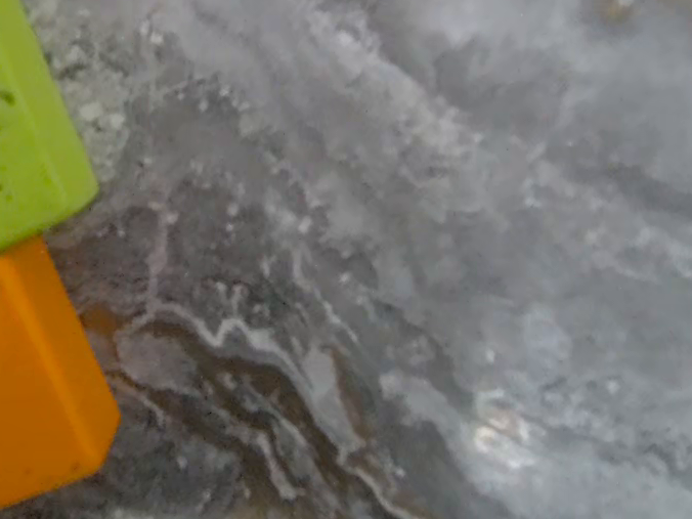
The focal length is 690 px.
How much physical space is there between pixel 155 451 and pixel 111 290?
0.023m

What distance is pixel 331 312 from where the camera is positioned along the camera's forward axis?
0.315 ft

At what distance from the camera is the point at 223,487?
100 mm

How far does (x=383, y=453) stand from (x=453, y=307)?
0.071ft

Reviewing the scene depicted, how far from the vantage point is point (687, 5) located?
93 millimetres

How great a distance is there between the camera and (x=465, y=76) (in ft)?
0.298

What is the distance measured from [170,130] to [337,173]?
0.022m

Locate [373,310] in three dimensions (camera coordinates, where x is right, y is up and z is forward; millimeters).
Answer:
(3, -6, 97)

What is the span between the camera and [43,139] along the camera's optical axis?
0.071 meters

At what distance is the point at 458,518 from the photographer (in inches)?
4.15

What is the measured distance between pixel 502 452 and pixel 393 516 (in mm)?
17

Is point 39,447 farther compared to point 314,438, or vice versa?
point 314,438

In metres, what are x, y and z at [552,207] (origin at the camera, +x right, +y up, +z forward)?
(0.025, 0.007, 0.096)

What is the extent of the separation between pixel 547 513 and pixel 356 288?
39 mm

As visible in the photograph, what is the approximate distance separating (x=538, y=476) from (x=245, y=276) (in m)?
0.047

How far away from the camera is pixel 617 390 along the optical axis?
0.103 m

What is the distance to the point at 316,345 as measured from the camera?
0.097m

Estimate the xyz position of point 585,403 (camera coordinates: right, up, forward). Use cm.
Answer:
(2.9, -1.7, 10.3)

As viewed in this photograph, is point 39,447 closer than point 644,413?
Yes

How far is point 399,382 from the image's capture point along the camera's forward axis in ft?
0.327
